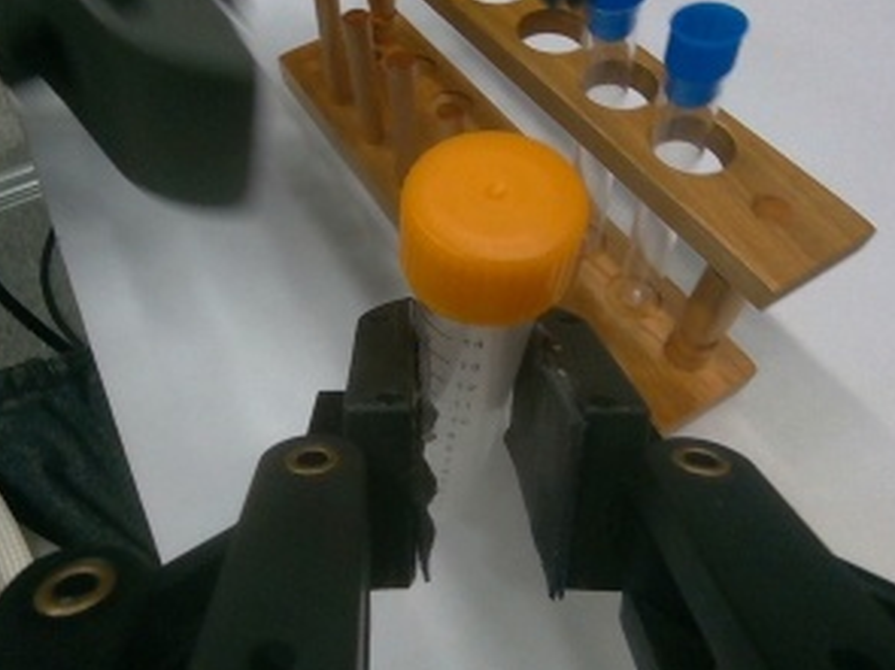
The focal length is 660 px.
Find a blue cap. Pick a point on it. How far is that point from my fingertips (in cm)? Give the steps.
Where the fingertips would meet: pixel (454, 362), depth ≈ 11.2 cm
Blue cap: pixel (708, 25), depth ≈ 14.5 cm
Forward = object depth - fingertip depth = 14.5 - 11.2 = 3.3 cm
Right of the fingertips ≈ 5.9 cm
Down from the fingertips ≈ -7.2 cm
Total distance = √(forward² + right² + down²) = √(3.3² + 5.9² + (-7.2)²) = 9.9 cm
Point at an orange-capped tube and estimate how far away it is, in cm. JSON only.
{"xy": [496, 207], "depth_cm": 5.8}
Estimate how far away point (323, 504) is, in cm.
6.3
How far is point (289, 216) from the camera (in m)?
0.282
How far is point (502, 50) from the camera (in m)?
0.202
